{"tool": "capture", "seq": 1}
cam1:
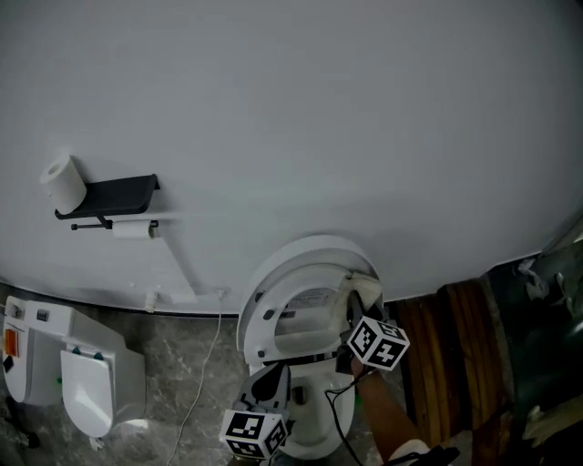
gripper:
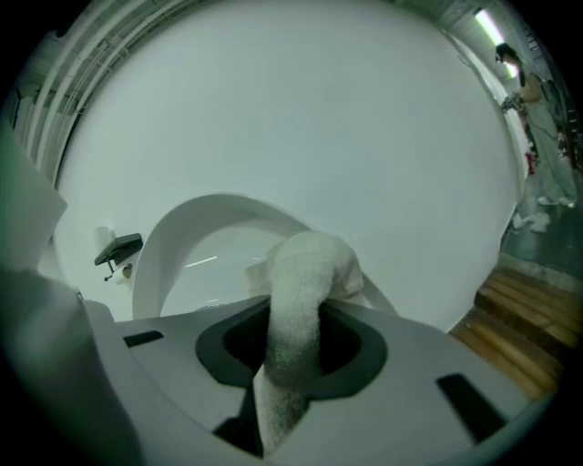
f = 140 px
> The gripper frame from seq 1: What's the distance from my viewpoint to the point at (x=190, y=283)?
6 inches
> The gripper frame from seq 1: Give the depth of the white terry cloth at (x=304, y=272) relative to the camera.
3 inches
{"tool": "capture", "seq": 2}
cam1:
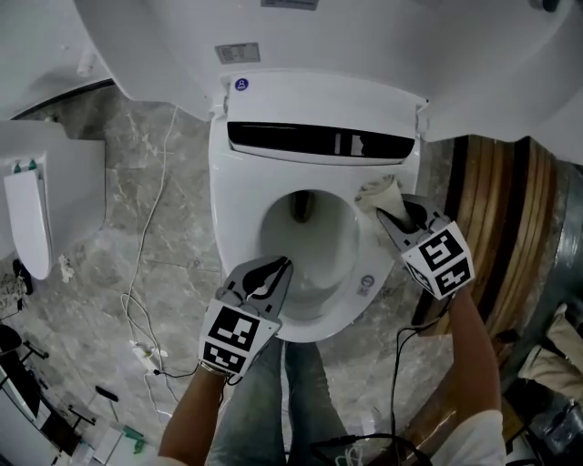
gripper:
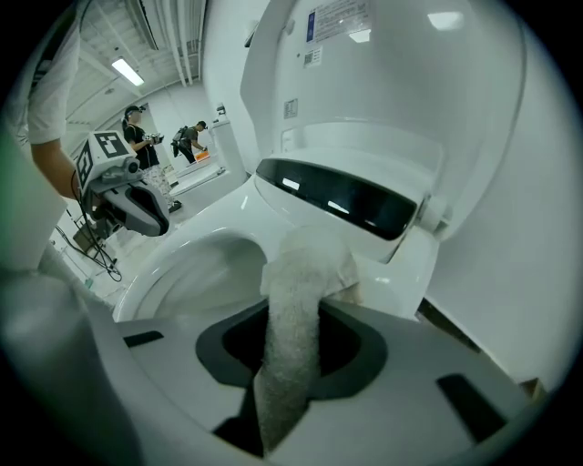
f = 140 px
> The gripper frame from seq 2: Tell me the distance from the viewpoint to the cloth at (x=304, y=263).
4 inches
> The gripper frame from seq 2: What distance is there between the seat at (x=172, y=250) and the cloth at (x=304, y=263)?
12 inches
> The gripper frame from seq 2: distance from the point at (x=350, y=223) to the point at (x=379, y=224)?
1 inch
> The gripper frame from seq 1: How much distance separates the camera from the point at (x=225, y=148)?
11 inches
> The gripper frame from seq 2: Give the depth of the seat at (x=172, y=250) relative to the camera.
9 inches
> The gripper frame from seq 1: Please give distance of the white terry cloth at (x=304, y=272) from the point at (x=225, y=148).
13 inches
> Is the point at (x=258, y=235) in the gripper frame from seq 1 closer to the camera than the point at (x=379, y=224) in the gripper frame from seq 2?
No
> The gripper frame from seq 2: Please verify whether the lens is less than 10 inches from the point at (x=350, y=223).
Yes
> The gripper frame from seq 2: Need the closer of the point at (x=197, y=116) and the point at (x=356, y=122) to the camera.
The point at (x=356, y=122)
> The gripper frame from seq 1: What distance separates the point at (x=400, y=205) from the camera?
10 inches
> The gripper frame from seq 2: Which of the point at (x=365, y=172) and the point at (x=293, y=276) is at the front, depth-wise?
The point at (x=293, y=276)
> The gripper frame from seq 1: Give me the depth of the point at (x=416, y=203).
10 inches
